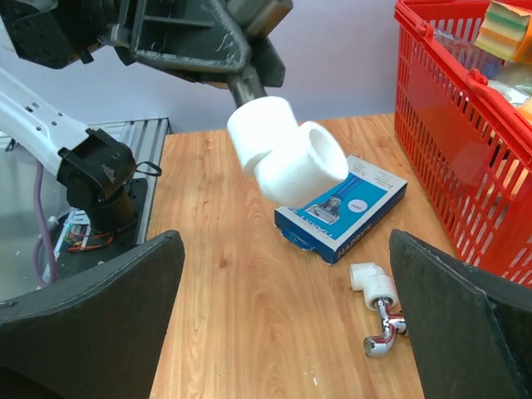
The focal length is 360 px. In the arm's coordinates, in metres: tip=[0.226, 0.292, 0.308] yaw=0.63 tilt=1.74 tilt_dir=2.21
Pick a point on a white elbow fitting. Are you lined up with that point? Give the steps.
White elbow fitting: at (289, 154)
Where the gripper would land, going straight down: below the image
Gap right in the image ≈ 0.006 m
Gap up in the image ≈ 0.033 m
Image right, in the arm's axes = (cos(yaw), sin(yaw)) = (cos(0.63), sin(0.63)) = (0.808, 0.589)
Image up, in the arm's axes = (-sin(yaw), cos(yaw)) = (-0.589, 0.808)
Move = gap right × image right + gap up × image up = 0.006 × (0.808, 0.589) + 0.033 × (-0.589, 0.808) = (-0.015, 0.030) m
Target = tip + move = (0.226, 0.292) + (-0.015, 0.030) = (0.211, 0.322) m
Distance to move = √((-0.015)² + 0.030²) = 0.034 m
Lined up (within 0.02 m)? 0.034 ≥ 0.02, so no
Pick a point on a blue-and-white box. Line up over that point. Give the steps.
Blue-and-white box: at (326, 226)
Where the gripper would land, going straight down: below the image
Gap right in the image ≈ 0.061 m
Gap up in the image ≈ 0.254 m
Image right, in the arm's axes = (cos(yaw), sin(yaw)) = (cos(0.63), sin(0.63)) = (0.808, 0.589)
Image up, in the arm's axes = (-sin(yaw), cos(yaw)) = (-0.589, 0.808)
Move = gap right × image right + gap up × image up = 0.061 × (0.808, 0.589) + 0.254 × (-0.589, 0.808) = (-0.100, 0.241) m
Target = tip + move = (0.226, 0.292) + (-0.100, 0.241) = (0.126, 0.533) m
Distance to move = √((-0.100)² + 0.241²) = 0.261 m
Lined up to begin with (within 0.02 m)? 0.261 ≥ 0.02, so no
